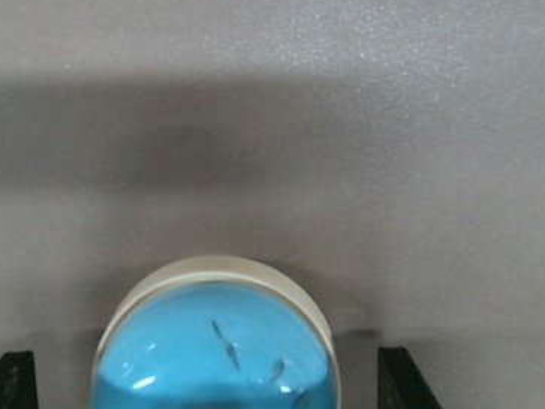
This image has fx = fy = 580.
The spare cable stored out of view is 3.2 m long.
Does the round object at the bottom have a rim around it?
Yes, a rim runs around its edge.
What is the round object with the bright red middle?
Its middle is blue, not red.
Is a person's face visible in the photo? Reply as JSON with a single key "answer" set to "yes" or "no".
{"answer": "no"}
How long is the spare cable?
3.2 m
